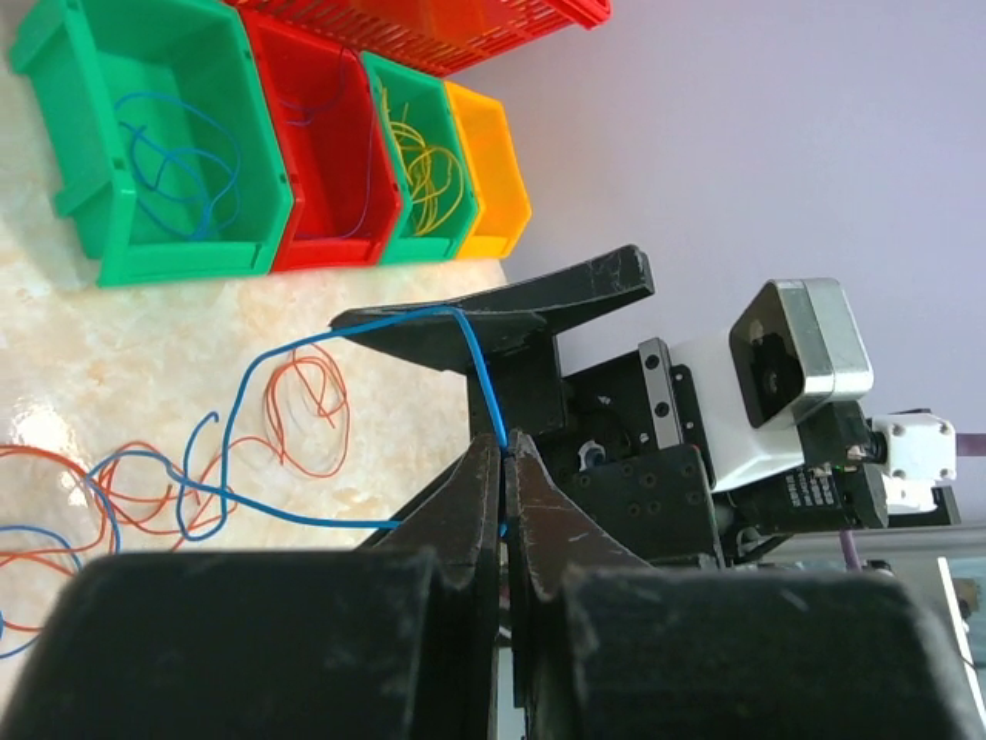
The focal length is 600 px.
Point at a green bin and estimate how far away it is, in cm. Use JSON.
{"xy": [176, 193], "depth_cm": 43.6}
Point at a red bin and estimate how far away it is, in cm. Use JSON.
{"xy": [316, 88], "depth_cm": 52.9}
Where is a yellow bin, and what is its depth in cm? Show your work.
Position in the image: (481, 116)
Edge pixels: (485, 96), (495, 258)
Apparent size = √((495 − 485)² + (258 − 96)²) = 162 px
Physical size ≈ 18.6 cm
Distance from the camera = focal length × physical size / apparent size = 600 × 18.6 / 162 = 68.9 cm
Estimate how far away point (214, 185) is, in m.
0.452
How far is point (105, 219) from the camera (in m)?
0.346
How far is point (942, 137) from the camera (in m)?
0.592
